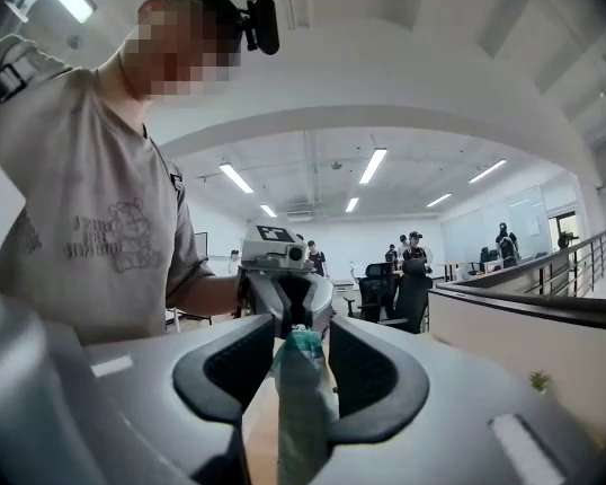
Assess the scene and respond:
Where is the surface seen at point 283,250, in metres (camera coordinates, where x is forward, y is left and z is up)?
(0.236, 0.028, -0.012)

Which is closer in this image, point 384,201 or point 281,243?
point 281,243

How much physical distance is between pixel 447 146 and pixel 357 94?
3.845 m

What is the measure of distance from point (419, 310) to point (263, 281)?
1.502 metres

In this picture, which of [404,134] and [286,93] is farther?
[404,134]

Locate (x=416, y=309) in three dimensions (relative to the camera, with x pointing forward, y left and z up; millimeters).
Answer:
(1236, -953, -574)

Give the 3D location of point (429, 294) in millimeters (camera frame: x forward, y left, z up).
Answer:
(821, -721, -305)

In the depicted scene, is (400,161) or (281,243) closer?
(281,243)

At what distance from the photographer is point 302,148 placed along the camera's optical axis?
10.339ft

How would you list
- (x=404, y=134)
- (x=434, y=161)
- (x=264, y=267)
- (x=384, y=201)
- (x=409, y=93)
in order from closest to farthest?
(x=264, y=267), (x=409, y=93), (x=404, y=134), (x=434, y=161), (x=384, y=201)

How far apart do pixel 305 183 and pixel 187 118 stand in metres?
3.890

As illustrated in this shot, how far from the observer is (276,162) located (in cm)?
360.9

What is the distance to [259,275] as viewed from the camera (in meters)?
0.195

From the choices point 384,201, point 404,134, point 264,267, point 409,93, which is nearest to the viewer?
point 264,267

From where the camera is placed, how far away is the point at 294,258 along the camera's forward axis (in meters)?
0.235

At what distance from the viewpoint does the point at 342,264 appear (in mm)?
5802

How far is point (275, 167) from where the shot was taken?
3.780m

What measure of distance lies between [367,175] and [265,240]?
3.469m

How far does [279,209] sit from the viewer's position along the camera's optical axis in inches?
240.29

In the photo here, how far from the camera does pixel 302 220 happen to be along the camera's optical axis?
6090mm

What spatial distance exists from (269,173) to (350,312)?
359.2cm

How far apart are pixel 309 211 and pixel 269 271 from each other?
5.918m

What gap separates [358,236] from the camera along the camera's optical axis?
580.9cm
